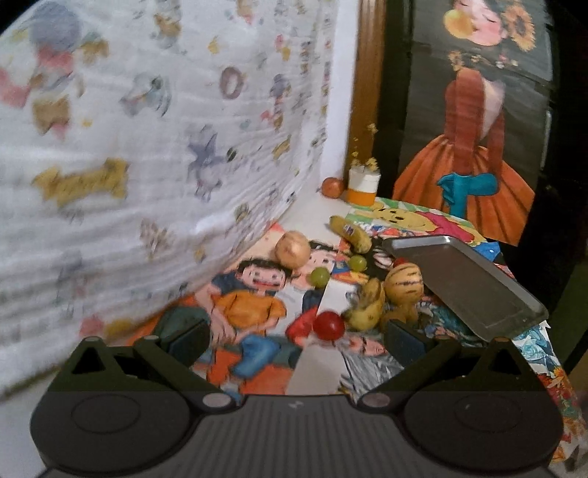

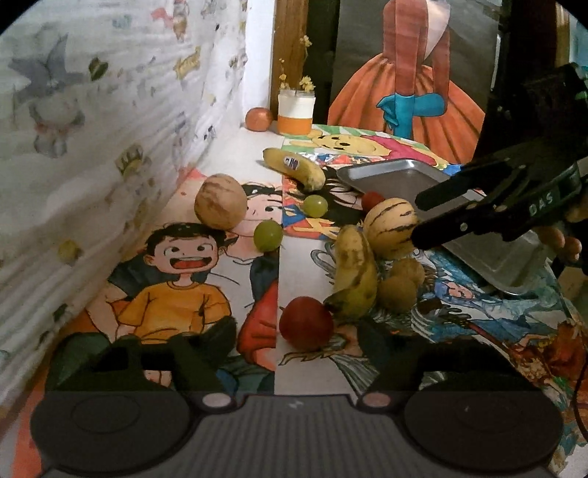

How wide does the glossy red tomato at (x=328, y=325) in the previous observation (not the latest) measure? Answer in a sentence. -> Edge to edge, the glossy red tomato at (x=328, y=325) in the previous observation (not the latest) spans 1.2 inches.
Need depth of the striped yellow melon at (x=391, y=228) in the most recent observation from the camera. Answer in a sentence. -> Measured from the camera, the striped yellow melon at (x=391, y=228) in the most recent observation is 8.3 inches away.
